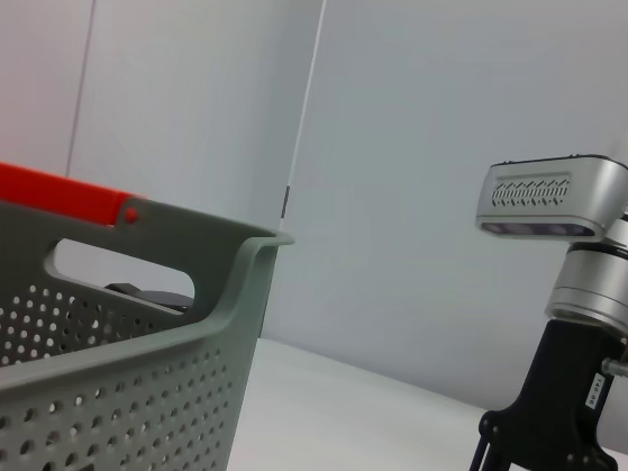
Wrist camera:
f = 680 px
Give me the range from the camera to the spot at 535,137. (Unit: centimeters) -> 80.6 cm
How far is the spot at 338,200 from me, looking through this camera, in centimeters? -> 88.2 cm
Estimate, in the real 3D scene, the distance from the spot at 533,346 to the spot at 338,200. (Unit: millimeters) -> 294 mm
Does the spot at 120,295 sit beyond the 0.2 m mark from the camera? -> Yes
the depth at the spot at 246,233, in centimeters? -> 38.4 cm
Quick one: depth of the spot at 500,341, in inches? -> 32.4 in
